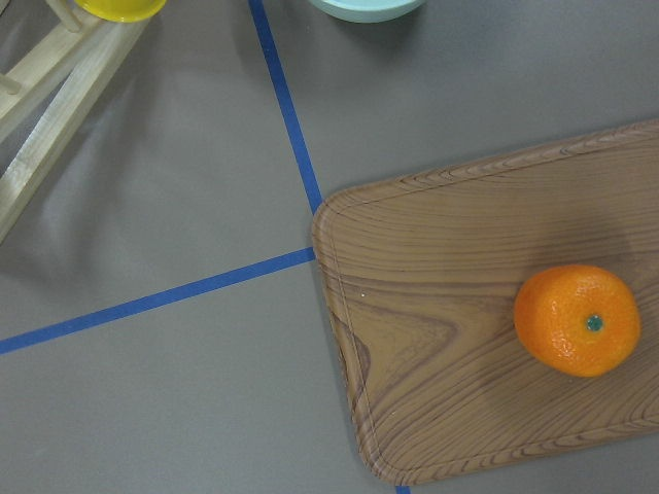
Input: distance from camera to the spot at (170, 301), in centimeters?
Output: Roughly 35.2 cm from the viewpoint.
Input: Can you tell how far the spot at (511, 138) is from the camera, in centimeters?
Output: Depth: 35.2 cm.
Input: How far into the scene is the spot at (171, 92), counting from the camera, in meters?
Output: Maybe 0.356 m.
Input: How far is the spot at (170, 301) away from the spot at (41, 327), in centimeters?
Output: Best guess: 9.8 cm.
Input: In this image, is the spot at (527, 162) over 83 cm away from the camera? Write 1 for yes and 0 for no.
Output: 0
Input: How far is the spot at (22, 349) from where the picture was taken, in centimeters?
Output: 35.3 cm, roughly.
